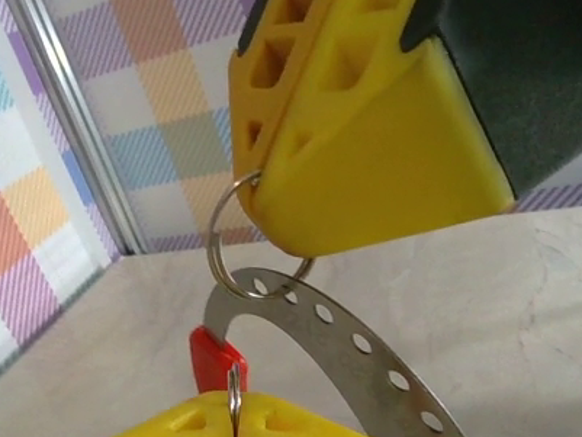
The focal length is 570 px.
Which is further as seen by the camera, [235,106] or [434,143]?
[235,106]

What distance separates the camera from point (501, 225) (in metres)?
0.605

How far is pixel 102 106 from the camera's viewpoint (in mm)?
806

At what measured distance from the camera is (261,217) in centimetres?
9.5

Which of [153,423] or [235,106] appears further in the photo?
[235,106]

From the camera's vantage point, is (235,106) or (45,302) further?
(45,302)

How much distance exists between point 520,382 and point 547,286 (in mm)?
117

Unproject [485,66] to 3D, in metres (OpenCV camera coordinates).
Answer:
(0.028, -0.022, 0.085)

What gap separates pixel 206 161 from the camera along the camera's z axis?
0.801 m

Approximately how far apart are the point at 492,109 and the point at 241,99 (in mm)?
44

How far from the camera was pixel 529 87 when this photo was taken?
0.304 feet

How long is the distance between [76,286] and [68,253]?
0.049 meters

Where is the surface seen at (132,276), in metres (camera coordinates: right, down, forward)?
(-0.212, 0.078, 0.749)

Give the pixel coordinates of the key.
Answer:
(211, 360)

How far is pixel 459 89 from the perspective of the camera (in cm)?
8.3

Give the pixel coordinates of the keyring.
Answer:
[215,244]

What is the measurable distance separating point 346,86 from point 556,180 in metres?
0.644

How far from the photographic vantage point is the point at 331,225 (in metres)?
0.096

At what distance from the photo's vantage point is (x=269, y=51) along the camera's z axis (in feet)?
0.354
